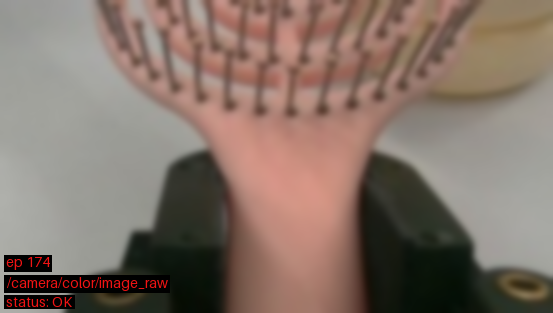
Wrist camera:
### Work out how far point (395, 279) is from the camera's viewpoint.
8.1 cm

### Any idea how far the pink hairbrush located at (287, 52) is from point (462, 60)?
16.6 cm

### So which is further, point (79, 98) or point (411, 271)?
Point (79, 98)

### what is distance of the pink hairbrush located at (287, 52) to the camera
9.4 cm

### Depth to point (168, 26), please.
9.3 cm

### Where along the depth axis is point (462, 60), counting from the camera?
24.2 cm

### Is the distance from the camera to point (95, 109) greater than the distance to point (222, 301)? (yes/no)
Yes

